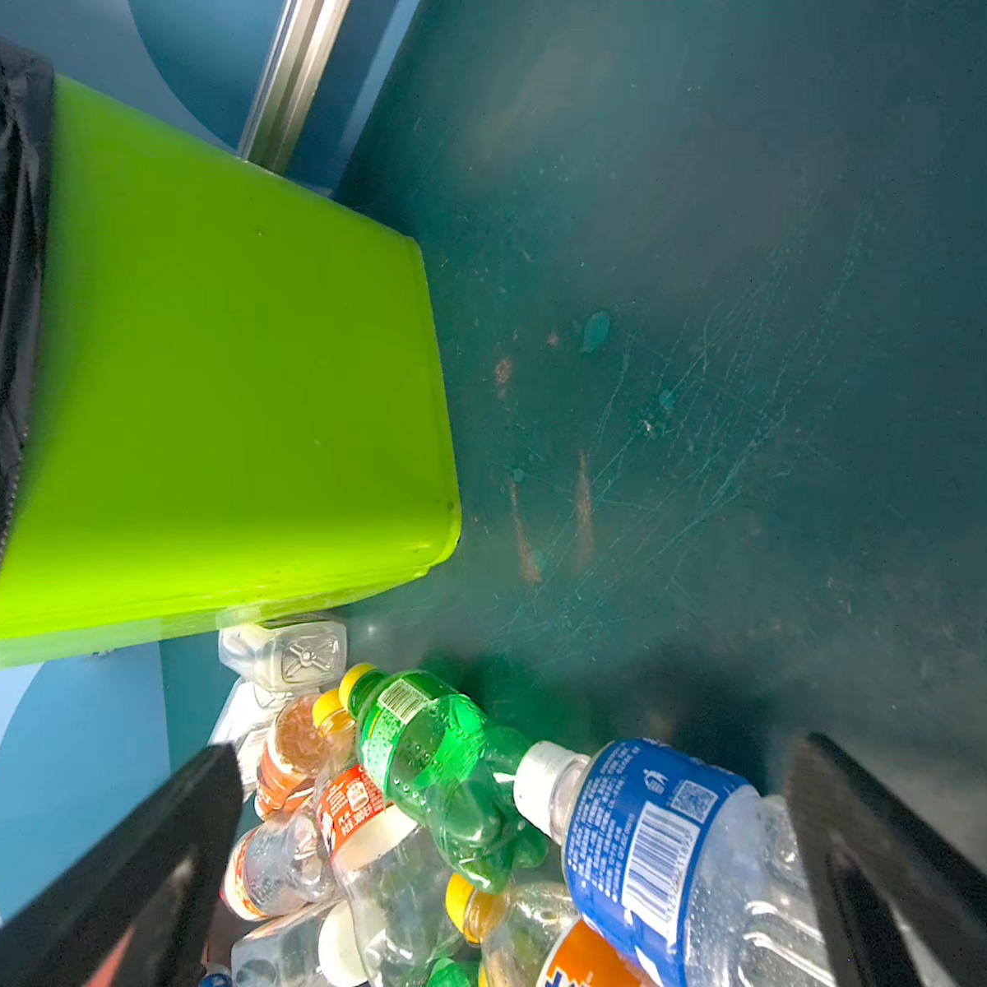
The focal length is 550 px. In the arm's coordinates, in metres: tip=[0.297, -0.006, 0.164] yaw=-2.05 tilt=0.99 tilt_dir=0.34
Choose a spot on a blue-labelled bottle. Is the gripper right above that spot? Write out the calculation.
Blue-labelled bottle: at (651, 837)
Spot straight below the gripper: (813, 644)
Error right in the picture ≈ -0.035 m
Error up in the picture ≈ -0.056 m
Picture right, in the arm's axes = (cos(yaw), sin(yaw)) = (cos(-2.05), sin(-2.05)) = (-0.461, -0.887)
Picture up, in the arm's axes = (-sin(yaw), cos(yaw)) = (0.887, -0.461)
Move = error right * picture right + error up * picture up = -0.035 * (-0.461, -0.887) + (-0.056) * (0.887, -0.461) = (-0.034, 0.057) m
New position = tip + move = (0.297, -0.006) + (-0.034, 0.057) = (0.263, 0.051) m
Length of the move = sqrt((-0.034)^2 + 0.057^2) = 0.066 m
Lined up (within 0.02 m)? 0.066 >= 0.02, so no
